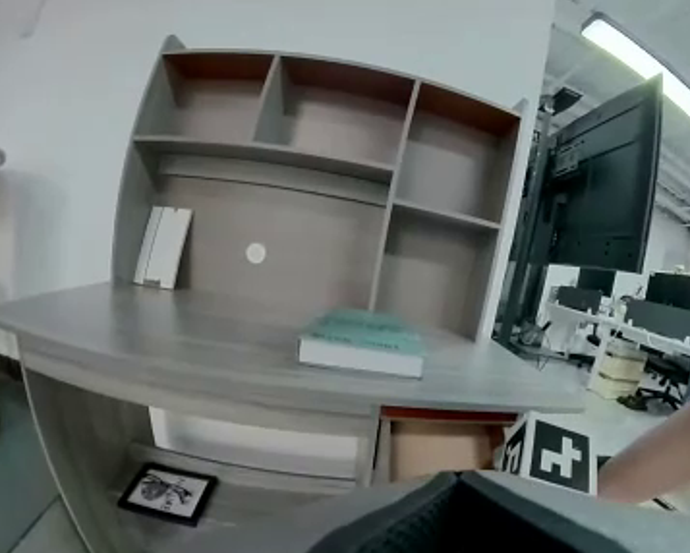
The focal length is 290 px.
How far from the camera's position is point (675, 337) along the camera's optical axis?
123.3 cm

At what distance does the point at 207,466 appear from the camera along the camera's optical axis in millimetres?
674

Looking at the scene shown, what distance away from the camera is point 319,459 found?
2.210 feet

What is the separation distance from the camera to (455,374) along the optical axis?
0.393 meters

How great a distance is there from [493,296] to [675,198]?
465.7cm

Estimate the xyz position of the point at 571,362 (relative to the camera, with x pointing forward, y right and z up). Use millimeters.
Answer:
(3094, 3080, -1144)

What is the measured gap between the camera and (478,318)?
0.634 meters

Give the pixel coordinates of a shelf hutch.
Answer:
[335,149]

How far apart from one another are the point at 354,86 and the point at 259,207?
0.370 metres

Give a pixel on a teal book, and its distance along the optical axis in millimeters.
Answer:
(364, 347), 377 millimeters

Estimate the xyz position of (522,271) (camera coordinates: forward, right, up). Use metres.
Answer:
(1.071, 0.728, 0.042)

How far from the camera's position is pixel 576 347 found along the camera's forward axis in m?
3.105

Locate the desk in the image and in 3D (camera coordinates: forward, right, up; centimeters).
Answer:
(178, 347), at (39.1, -22.6, -8.5)

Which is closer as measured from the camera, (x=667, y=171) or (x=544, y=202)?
(x=544, y=202)

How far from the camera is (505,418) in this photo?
1.044 ft

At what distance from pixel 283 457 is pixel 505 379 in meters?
0.596

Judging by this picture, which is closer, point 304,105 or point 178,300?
point 178,300

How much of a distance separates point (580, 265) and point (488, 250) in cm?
52.0

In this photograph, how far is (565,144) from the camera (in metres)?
1.042

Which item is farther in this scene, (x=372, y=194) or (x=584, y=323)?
(x=584, y=323)
